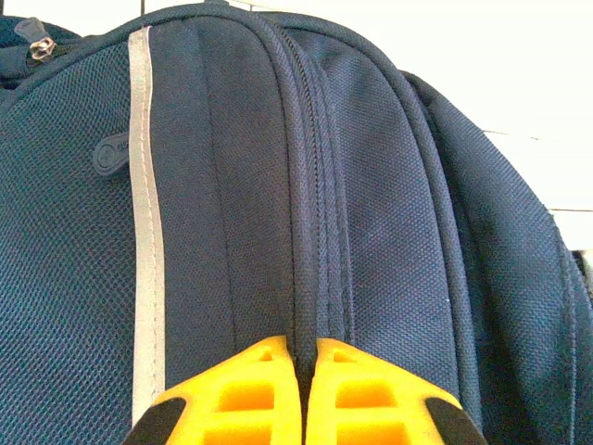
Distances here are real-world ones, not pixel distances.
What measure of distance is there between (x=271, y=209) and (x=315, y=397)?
53mm

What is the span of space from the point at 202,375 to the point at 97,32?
0.333 metres

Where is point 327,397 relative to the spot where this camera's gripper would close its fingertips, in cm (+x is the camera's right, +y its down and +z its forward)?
(0.4, -0.4, -2.9)

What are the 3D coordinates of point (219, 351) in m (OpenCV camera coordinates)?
(-0.022, 0.037, 0.106)

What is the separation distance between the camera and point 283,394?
0.215ft

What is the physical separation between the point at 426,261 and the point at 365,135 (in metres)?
0.049

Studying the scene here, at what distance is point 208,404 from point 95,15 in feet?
1.162

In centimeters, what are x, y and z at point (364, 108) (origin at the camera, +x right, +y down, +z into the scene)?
(2.6, -4.3, 13.5)

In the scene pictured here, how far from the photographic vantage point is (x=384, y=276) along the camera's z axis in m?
0.116

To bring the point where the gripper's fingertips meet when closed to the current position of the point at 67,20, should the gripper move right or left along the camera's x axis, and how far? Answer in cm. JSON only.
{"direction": "left", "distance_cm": 18.7}

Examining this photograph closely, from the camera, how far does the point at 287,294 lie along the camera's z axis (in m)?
0.093

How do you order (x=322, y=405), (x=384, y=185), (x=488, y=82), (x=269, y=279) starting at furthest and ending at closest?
(x=488, y=82), (x=384, y=185), (x=269, y=279), (x=322, y=405)

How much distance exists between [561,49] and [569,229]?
0.839ft

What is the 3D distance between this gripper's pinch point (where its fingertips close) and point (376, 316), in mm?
31

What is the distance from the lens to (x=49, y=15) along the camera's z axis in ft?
0.958

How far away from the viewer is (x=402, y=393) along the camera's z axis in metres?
0.065

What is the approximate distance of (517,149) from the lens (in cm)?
48.0

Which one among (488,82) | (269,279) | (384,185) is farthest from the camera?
(488,82)

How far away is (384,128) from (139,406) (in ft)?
0.394

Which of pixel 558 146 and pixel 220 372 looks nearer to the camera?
pixel 220 372

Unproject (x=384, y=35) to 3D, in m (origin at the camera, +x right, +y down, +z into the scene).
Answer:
(0.105, -0.220, 0.424)

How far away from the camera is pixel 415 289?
0.116 m

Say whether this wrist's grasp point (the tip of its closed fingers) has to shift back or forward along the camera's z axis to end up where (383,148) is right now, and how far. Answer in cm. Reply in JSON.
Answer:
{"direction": "forward", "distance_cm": 3.6}

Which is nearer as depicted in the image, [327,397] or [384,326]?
[327,397]

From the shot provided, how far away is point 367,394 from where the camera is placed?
72 mm

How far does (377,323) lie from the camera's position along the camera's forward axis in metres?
0.112

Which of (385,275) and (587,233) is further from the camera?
(587,233)
